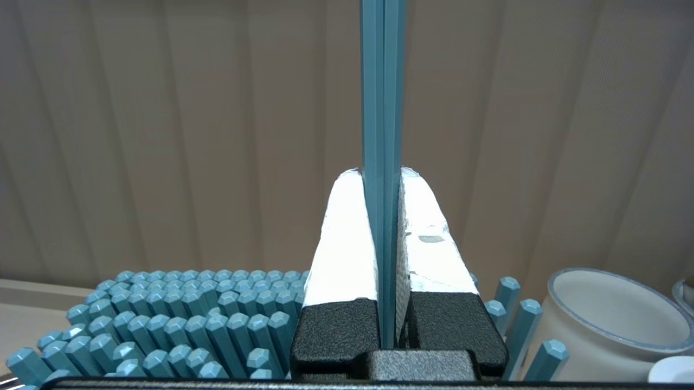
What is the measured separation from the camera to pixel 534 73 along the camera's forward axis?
1.020ft

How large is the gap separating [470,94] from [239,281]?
10.73 inches

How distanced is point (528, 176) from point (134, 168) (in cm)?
42.7

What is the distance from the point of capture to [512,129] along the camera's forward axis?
33.3cm

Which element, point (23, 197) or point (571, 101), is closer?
point (571, 101)

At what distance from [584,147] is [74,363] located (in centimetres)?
39.7

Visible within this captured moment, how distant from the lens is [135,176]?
409mm

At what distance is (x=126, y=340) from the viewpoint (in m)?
0.13

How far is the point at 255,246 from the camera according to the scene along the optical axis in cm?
42.7

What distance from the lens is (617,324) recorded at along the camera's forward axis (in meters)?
0.33

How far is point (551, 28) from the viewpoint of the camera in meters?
0.30

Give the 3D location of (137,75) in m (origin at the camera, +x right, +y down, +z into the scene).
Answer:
(-0.212, -0.130, 0.360)

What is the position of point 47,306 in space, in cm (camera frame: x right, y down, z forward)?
(-41.1, 14.5, 48.9)

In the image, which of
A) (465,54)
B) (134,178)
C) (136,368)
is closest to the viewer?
(136,368)

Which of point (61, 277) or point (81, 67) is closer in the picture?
point (81, 67)

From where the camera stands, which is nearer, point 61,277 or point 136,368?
point 136,368

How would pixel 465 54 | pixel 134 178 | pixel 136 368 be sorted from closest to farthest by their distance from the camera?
pixel 136 368 → pixel 465 54 → pixel 134 178

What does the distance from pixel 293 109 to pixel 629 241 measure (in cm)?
37.1

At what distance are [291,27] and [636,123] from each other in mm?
325

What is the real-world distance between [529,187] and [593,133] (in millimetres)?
73

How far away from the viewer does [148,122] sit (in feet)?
1.24

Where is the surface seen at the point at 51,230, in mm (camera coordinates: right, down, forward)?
(-380, 37, 459)

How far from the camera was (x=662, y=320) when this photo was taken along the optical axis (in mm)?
305
